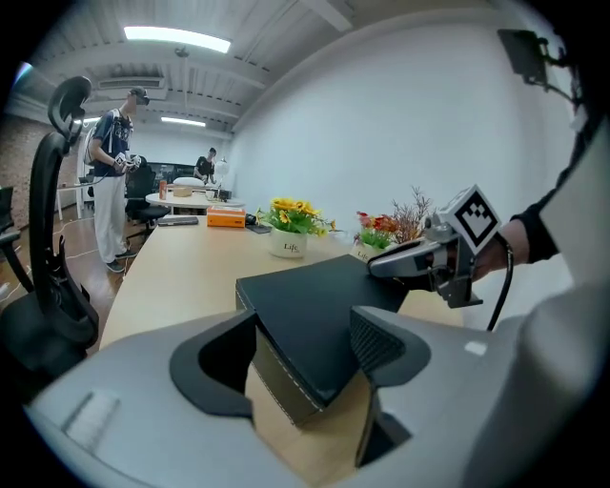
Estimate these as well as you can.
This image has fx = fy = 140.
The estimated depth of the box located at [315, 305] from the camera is 11.0 centimeters.
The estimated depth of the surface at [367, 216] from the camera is 49.6 centimeters.
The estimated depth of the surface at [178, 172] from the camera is 359.4 centimeters.
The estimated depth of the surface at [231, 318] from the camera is 7.1 centimeters.
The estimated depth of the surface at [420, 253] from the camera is 15.6 centimeters.
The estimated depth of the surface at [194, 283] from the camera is 23.6 centimeters.
